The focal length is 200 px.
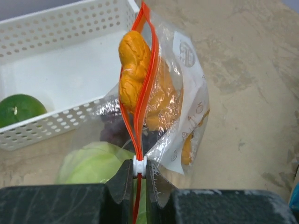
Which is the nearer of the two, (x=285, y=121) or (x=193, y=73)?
(x=193, y=73)

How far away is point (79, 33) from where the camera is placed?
1.341 ft

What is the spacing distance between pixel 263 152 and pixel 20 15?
0.592 metres

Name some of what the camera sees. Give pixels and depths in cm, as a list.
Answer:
- zipper (143, 89): 15.2 cm

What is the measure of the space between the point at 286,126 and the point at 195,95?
266mm

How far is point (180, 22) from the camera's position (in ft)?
1.527

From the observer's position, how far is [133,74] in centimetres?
15.2

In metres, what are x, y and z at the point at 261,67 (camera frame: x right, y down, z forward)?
(0.225, -0.089, 0.412)

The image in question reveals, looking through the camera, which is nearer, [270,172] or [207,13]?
[270,172]

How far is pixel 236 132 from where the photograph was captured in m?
0.349

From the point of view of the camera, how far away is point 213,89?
38.6 cm

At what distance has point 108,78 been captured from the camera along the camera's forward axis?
388mm

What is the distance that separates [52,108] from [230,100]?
12.69 inches

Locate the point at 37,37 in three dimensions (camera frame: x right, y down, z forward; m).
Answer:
(-0.215, -0.142, 0.382)

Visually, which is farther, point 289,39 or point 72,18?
point 289,39

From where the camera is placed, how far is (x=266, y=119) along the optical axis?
361 mm

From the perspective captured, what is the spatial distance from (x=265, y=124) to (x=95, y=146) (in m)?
0.306

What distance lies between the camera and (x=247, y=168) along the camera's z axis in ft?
1.056
